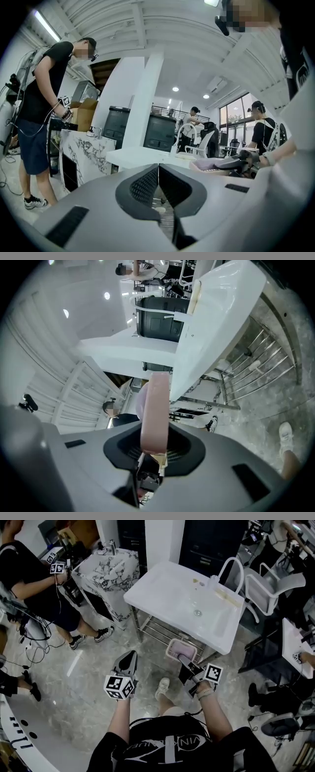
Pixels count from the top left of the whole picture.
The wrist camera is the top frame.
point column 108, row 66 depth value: 173 centimetres.
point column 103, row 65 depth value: 167 centimetres.
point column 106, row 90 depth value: 128 centimetres.
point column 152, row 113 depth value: 117 centimetres.
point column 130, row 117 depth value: 88 centimetres.
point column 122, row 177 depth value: 6 centimetres.
